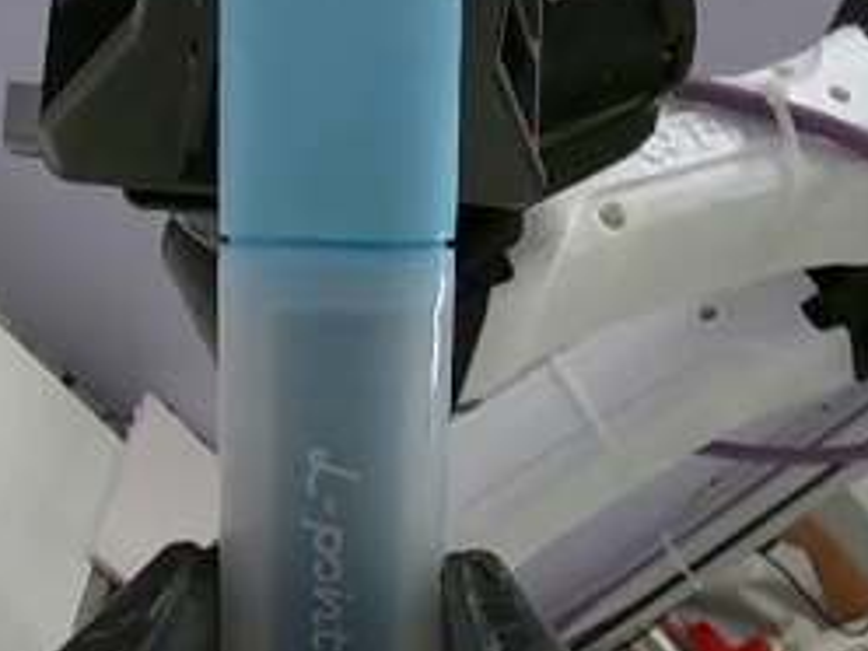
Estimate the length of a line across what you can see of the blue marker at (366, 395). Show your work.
Physical size ≈ 2.3 cm
Edges: (222, 395), (446, 395)
Size in the image = 446 - 222 = 224 px
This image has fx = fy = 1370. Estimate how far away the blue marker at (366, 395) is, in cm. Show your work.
Depth = focal length · physical size / size in the image = 1370 · 2.3 / 224 = 14.1 cm
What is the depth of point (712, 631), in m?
1.600
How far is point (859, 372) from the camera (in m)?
0.494
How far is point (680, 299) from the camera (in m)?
0.416
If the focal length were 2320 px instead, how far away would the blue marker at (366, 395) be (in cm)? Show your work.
Depth = focal length · physical size / size in the image = 2320 · 2.3 / 224 = 23.8 cm
